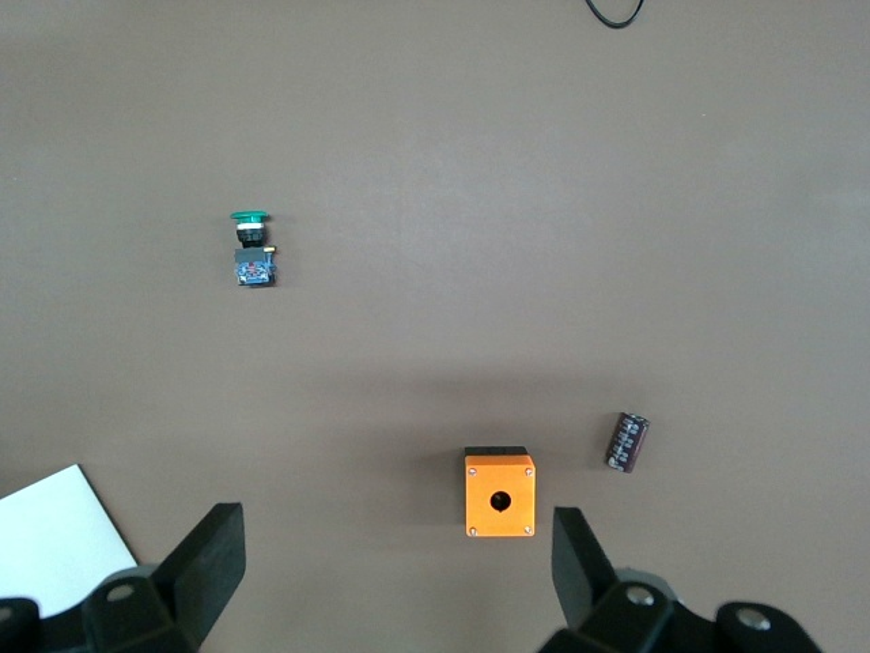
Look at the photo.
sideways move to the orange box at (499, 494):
Right: 8.0 cm.
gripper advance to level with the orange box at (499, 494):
38.5 cm.
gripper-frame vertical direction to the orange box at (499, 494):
Down.
